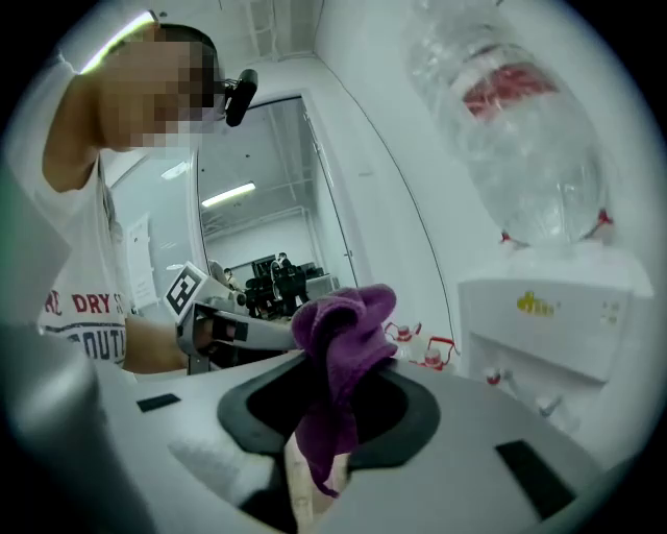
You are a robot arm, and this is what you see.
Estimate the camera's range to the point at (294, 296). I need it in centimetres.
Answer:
243.6 centimetres
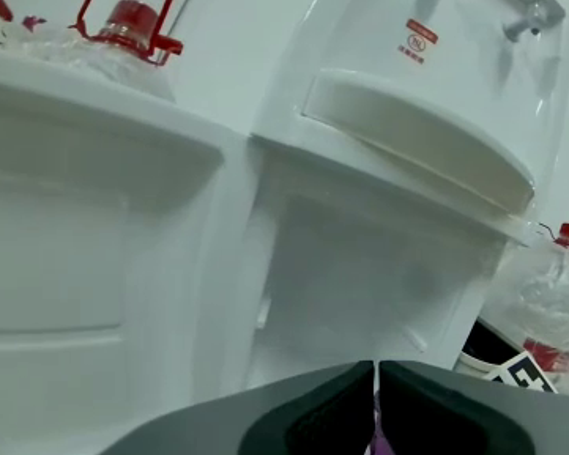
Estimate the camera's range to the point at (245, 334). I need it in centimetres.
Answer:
22.8 centimetres
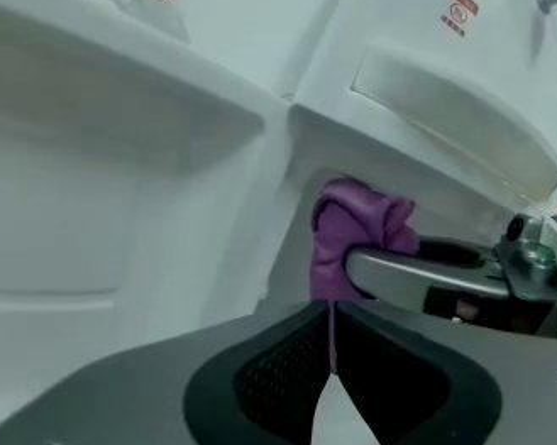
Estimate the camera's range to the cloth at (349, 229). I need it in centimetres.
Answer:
16.8 centimetres
